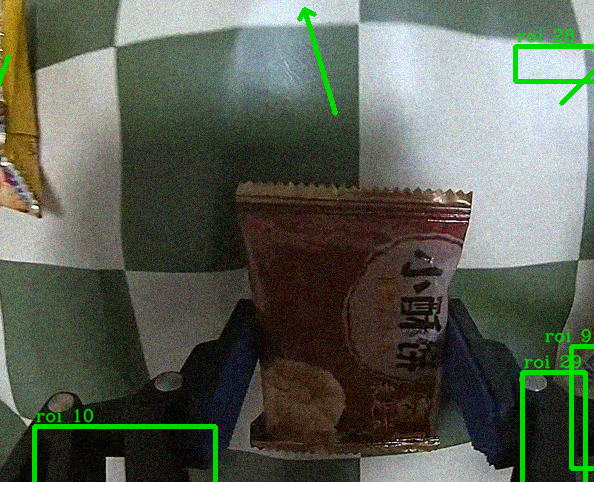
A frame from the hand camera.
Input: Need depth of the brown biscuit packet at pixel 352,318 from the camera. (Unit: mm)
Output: About 100 millimeters
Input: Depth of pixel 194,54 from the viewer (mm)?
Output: About 122 millimeters
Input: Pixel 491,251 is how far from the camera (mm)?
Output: About 120 millimeters
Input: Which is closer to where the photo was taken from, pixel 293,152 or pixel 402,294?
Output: Pixel 402,294
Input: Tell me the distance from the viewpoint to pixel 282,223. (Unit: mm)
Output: About 96 millimeters
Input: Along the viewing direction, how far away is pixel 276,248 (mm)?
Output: About 98 millimeters
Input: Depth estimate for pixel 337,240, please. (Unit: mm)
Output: About 94 millimeters
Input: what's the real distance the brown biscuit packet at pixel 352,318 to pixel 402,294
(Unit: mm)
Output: About 14 millimeters
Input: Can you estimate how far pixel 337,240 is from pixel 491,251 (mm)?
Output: About 61 millimeters
